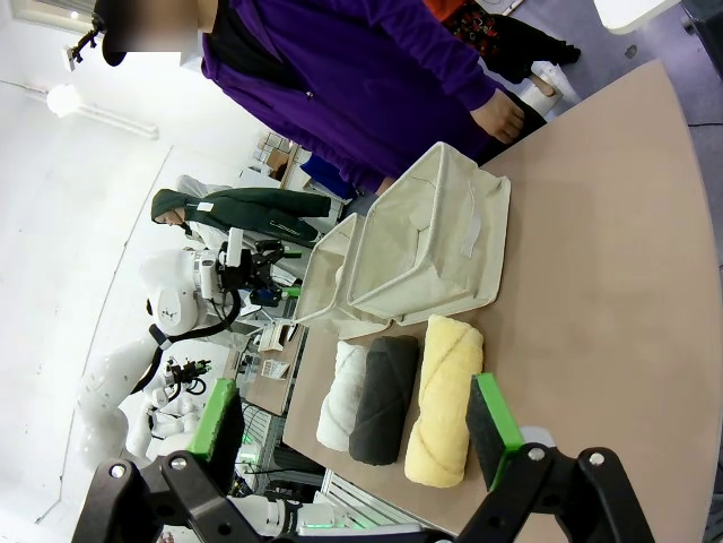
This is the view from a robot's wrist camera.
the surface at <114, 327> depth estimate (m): 4.7
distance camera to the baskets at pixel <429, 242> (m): 0.5
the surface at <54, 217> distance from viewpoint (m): 4.4
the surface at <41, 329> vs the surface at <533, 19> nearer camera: surface at <533, 19>
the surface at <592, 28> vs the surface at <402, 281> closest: surface at <402, 281>
